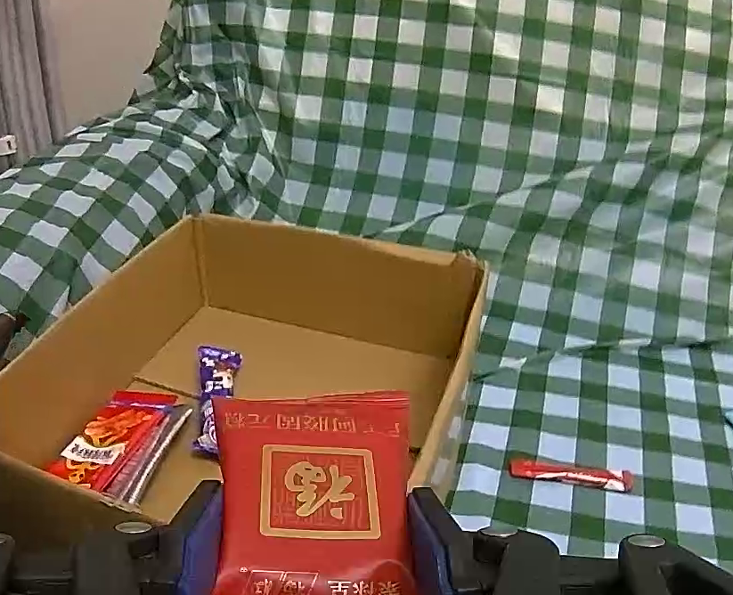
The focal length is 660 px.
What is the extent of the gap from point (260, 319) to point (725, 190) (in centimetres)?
54.8

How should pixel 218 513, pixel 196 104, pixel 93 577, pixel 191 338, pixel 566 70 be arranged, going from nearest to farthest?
pixel 93 577
pixel 218 513
pixel 191 338
pixel 566 70
pixel 196 104

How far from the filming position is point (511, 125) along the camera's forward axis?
0.79 m

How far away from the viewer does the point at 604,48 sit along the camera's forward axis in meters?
0.74

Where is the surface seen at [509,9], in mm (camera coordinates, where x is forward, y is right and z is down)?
(760, 179, -357)

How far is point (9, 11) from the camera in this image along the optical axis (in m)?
0.96

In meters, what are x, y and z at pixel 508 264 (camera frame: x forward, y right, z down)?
(0.727, 0.156, -0.037)

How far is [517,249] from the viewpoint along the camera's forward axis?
0.72m

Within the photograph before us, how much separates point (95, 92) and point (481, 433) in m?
0.97

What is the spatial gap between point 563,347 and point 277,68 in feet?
1.65

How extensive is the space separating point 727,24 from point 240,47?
0.63m

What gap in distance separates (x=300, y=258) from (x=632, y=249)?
0.38 meters

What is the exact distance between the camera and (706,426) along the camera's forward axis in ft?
1.83

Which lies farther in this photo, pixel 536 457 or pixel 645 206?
pixel 645 206

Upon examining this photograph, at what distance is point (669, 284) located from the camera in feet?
2.27

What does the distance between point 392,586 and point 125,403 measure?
1.419 feet

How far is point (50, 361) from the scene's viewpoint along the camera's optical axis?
437 millimetres

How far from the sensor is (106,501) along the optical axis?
30.4 centimetres

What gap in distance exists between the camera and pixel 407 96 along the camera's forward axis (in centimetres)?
81.3

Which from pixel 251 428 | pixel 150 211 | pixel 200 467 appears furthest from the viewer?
pixel 150 211

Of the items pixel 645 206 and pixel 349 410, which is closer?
pixel 349 410

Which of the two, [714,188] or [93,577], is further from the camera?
[714,188]

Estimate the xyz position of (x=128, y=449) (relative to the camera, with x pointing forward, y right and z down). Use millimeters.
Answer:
(452, -171, 109)
